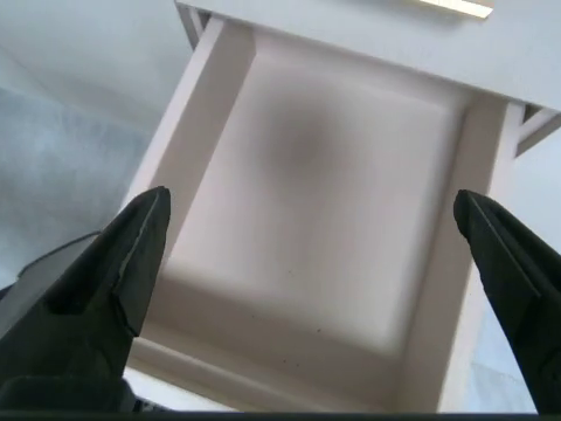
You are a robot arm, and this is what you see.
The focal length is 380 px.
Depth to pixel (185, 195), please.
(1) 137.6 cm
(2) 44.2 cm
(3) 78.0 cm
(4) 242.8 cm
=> 2
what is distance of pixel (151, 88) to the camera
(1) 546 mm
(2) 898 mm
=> 1
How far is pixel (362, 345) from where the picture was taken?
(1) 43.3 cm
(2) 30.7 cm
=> 1
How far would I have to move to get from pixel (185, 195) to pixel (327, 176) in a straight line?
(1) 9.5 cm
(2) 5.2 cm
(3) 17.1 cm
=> 3
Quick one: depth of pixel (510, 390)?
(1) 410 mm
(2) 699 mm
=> 2
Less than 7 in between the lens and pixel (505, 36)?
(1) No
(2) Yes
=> 1
